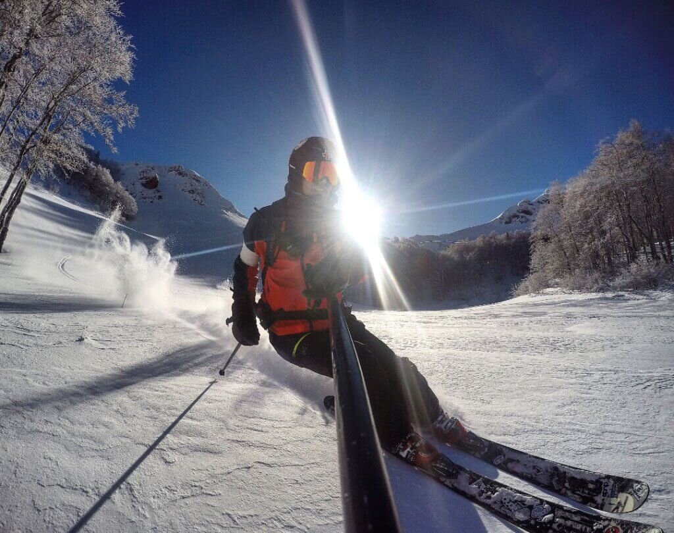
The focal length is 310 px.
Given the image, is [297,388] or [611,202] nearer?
[297,388]

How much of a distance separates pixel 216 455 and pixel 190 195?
233ft

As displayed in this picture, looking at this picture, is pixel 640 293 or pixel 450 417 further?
pixel 640 293

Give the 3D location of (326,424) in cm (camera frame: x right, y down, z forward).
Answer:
(-6, 94, 182)

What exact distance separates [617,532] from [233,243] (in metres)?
40.9

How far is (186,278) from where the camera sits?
72.8 feet

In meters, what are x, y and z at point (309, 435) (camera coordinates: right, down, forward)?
(-0.15, 0.91, 1.65)

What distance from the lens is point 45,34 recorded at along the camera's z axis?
8.54 m

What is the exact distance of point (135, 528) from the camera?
2.92ft

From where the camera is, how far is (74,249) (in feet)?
57.3

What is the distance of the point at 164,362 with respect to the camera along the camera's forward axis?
2.62 meters

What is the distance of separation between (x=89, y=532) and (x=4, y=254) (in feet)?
56.6

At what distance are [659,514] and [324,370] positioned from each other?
1623mm

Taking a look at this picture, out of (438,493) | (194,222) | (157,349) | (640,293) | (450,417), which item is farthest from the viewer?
(194,222)

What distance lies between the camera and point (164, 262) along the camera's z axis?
57.6 feet

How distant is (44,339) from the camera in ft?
8.50

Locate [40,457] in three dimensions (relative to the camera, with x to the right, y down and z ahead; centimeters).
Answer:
(-105, 68, 109)

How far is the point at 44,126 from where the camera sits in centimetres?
1062

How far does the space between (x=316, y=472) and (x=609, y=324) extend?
6.15 m

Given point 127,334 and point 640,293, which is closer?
point 127,334

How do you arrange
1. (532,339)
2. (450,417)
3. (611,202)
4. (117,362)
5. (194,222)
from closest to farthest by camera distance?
1. (450,417)
2. (117,362)
3. (532,339)
4. (611,202)
5. (194,222)

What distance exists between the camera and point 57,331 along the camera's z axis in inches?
116

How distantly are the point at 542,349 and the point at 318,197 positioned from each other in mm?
3435
